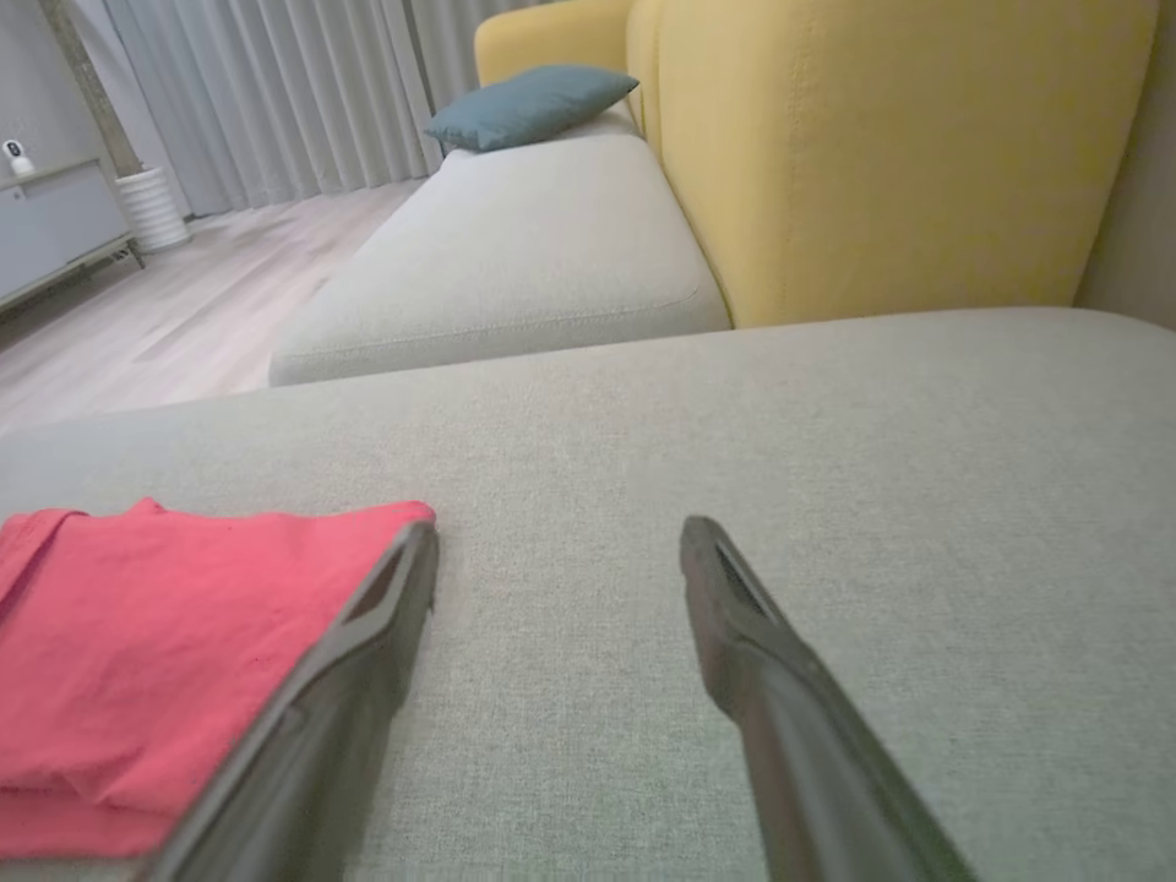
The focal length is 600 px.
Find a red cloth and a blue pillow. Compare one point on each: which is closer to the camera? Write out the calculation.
Red cloth: at (142, 616), depth ≈ 25.4 cm
Blue pillow: at (518, 112), depth ≈ 154.5 cm
Compare the depths: 25.4 < 154.5
Answer: red cloth
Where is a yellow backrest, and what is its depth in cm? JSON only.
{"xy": [888, 139], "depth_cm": 48.7}
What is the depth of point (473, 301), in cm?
70.0
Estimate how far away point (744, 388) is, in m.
0.396
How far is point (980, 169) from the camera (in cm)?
49.2
